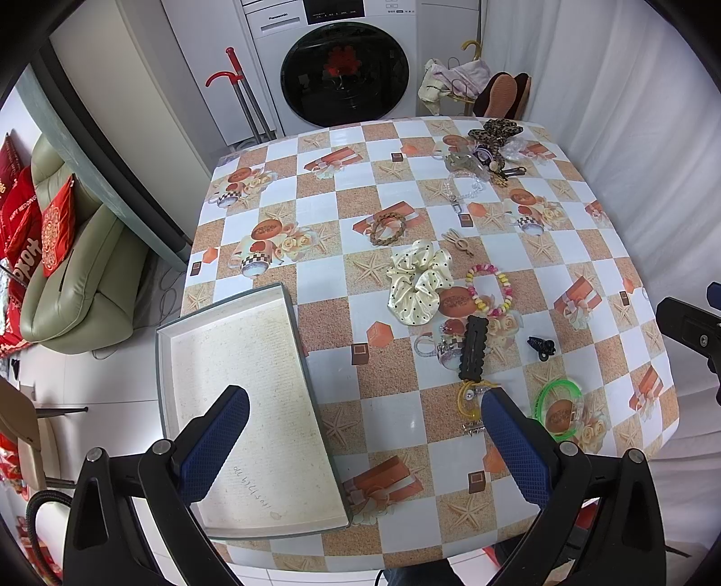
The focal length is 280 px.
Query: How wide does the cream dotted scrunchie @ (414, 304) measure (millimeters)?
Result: 72 mm
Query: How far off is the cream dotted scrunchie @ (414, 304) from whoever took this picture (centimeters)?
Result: 32.4 cm
